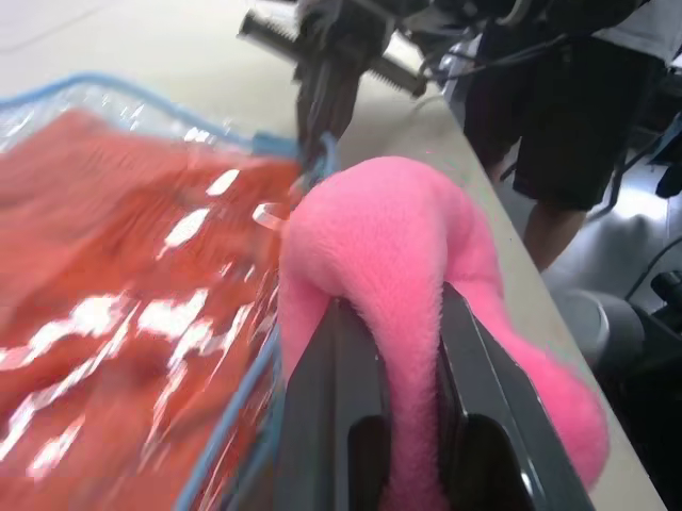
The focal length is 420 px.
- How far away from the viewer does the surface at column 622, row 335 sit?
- The surface at column 622, row 335 sits about 376 mm away.
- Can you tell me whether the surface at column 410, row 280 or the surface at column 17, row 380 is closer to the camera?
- the surface at column 410, row 280
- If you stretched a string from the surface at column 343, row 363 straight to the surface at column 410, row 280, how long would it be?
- Somewhere around 18 mm.
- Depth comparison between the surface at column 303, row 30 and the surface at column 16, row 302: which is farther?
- The surface at column 303, row 30.
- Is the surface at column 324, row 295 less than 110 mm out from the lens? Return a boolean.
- True
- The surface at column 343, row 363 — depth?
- I'd estimate 60 mm.
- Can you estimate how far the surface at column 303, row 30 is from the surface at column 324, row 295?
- Straight line: 209 mm.
